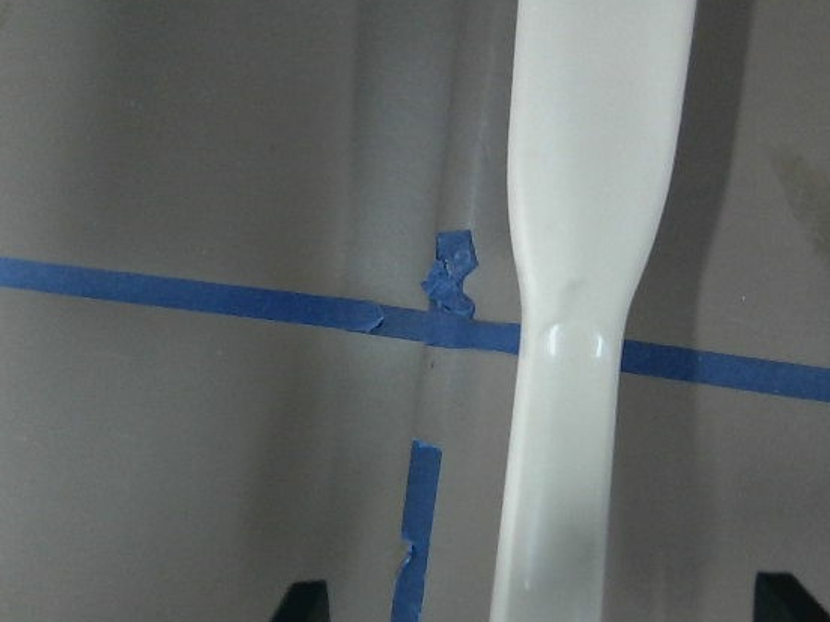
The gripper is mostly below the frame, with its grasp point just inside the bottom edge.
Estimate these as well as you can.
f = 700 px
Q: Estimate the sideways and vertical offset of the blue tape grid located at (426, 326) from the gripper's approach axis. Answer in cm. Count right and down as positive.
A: (-3, -6)
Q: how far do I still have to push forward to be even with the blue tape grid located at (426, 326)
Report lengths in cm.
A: 6
